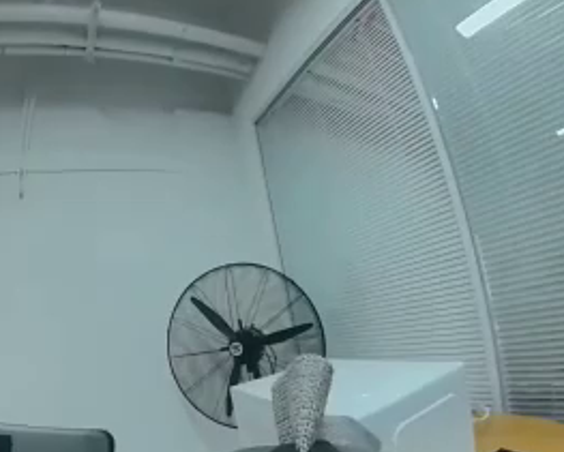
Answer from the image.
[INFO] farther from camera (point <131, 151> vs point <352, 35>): Point <131, 151>
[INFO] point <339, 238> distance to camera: 4.7 ft
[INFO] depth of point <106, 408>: 4.3 ft
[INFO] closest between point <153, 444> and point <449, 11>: Point <449, 11>
